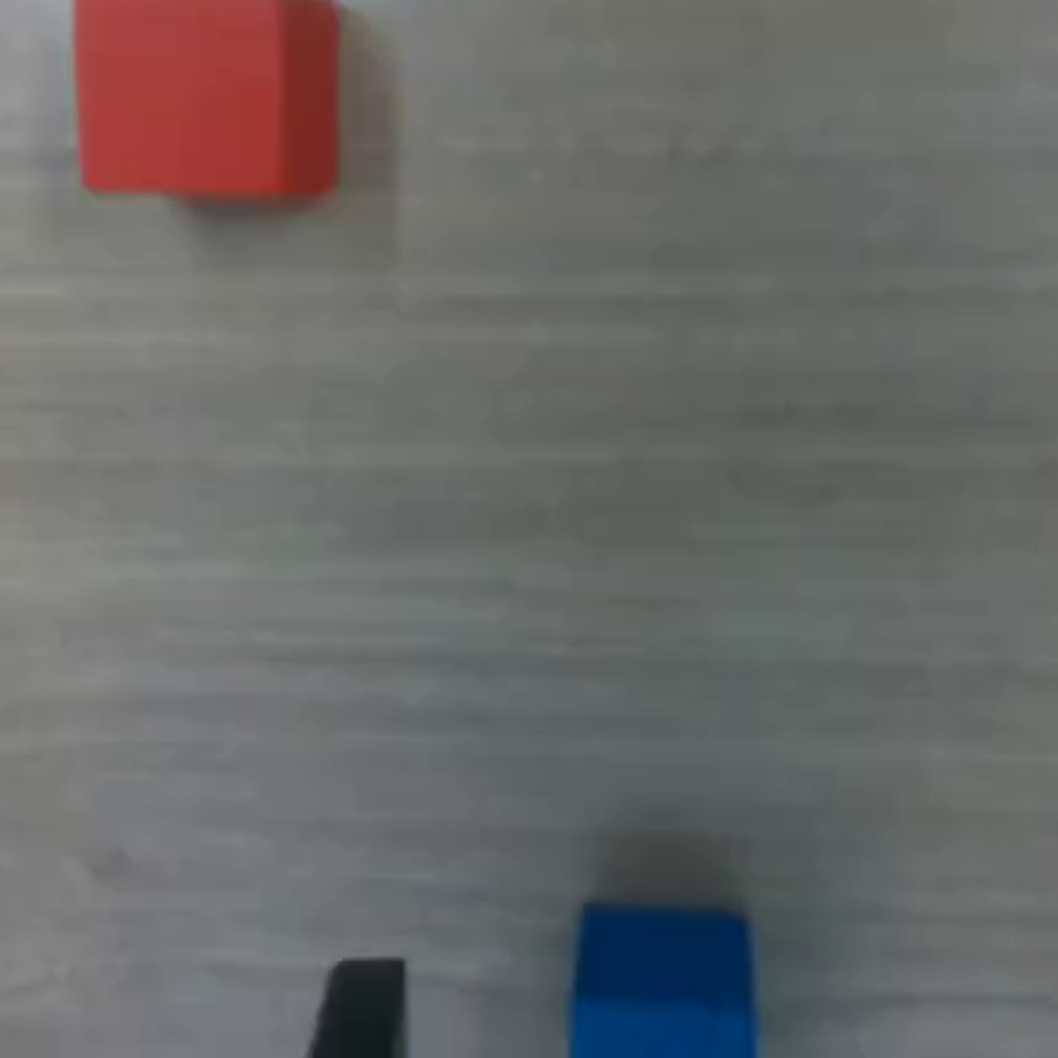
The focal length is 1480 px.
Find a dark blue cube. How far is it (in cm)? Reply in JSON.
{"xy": [661, 981], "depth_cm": 20.6}
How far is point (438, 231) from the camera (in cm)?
20.3
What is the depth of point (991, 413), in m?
0.201
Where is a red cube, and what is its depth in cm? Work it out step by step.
Location: (209, 86)
Endpoints: (76, 90), (338, 90)
Span in pixels = 338 - 76 = 262 px
True span ≈ 3.4 cm
Depth = focal length × true span / span in pixels = 1480 × 3.4 / 262 = 19.2 cm
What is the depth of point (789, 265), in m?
0.199
